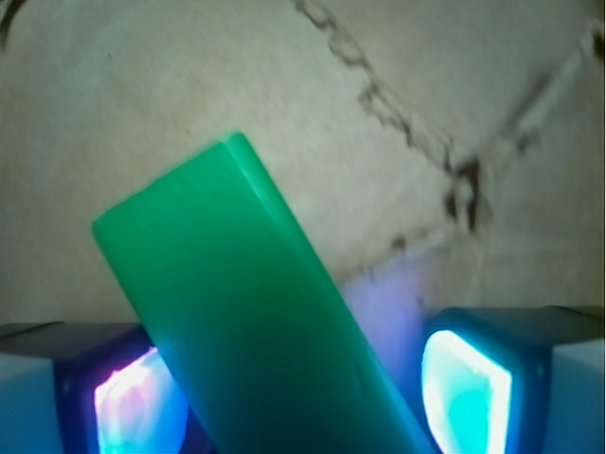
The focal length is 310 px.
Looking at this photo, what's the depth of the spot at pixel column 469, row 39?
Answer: Somewhere near 6.4cm.
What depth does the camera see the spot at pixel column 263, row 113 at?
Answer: The depth is 6.2cm.
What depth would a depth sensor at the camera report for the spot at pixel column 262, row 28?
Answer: 6.2cm from the camera.
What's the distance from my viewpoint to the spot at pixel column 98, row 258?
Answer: 6.1cm or so.
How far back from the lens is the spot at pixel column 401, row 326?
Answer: I'd say 6.4cm.
